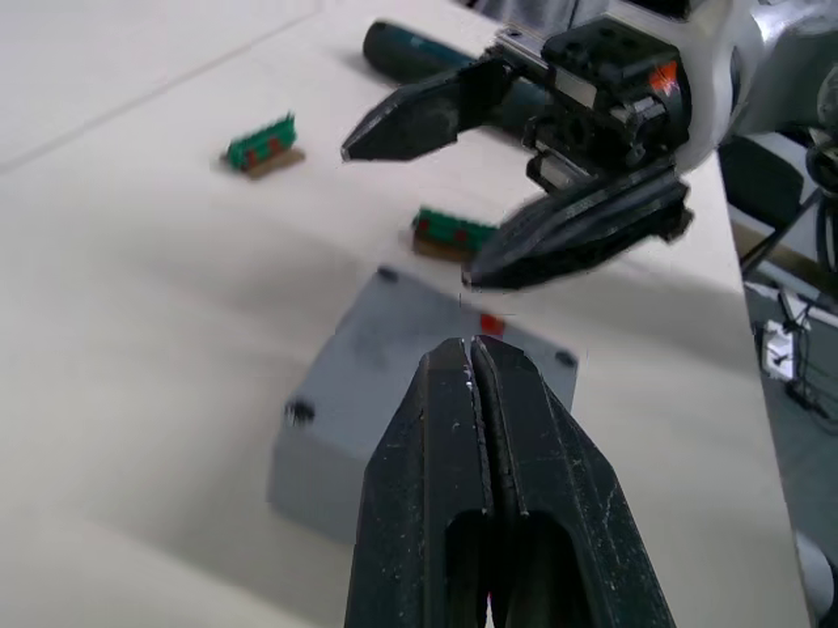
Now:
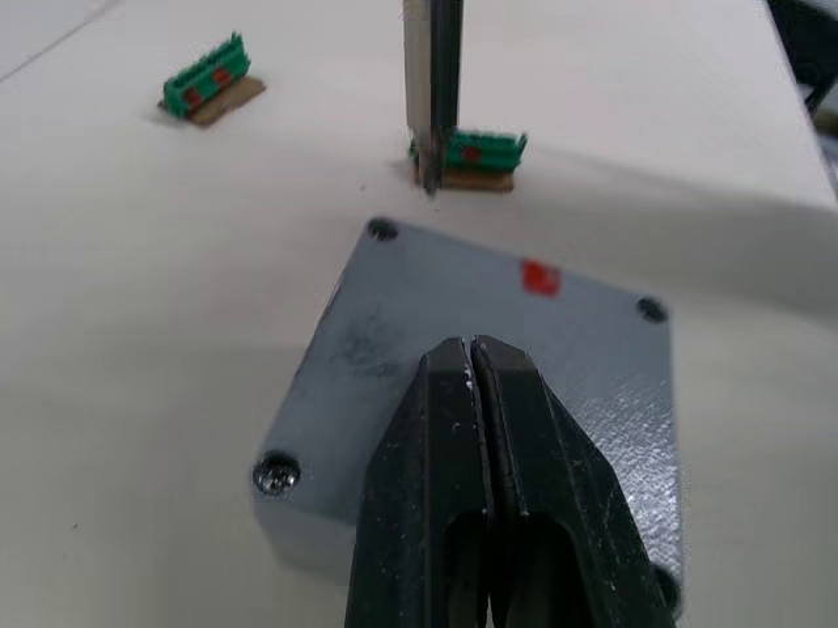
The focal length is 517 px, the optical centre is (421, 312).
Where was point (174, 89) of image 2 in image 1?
[238, 147]
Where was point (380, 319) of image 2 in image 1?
[380, 333]
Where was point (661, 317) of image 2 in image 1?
[572, 364]
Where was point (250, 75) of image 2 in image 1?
[295, 146]
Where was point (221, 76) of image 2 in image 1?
[274, 143]
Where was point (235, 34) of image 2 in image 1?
[289, 113]
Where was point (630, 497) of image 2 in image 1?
hidden
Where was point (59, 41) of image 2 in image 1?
[150, 95]
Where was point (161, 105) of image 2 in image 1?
[224, 157]
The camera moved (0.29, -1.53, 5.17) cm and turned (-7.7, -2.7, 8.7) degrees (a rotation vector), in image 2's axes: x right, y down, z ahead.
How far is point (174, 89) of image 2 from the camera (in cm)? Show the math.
In image 1: (238, 147)
Lens distortion: small
Corrected for the turn = (238, 147) rotated by (7.7, 2.7, -8.7) degrees = (228, 100)
Disparity in x = 228 - 174 = 54 px
Pixels from centre = 228 - 421 = -193 px
Depth = (focal length · move right - pixels from centre · move ahead) / disparity = (517 · 0.29 - (-193) · 5.17) / 54 = (149.93 - (-997.81)) / 54 = 1147.74 / 54 = 21.3 cm
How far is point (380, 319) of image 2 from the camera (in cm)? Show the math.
In image 1: (380, 333)
Lens distortion: small
Corrected for the turn = (380, 333) rotated by (7.7, 2.7, -8.7) degrees = (403, 268)
Disparity in y = 268 - 319 = -51 px
Pixels from centre = 268 - 312 = -44 px
Depth = (focal length · move down - pixels from centre · move ahead) / disparity = (517 · (-1.53) - (-44) · 5.17) / (-51) = (-791.01 - (-227.48)) / (-51) = -563.53 / (-51) = 11.0 cm
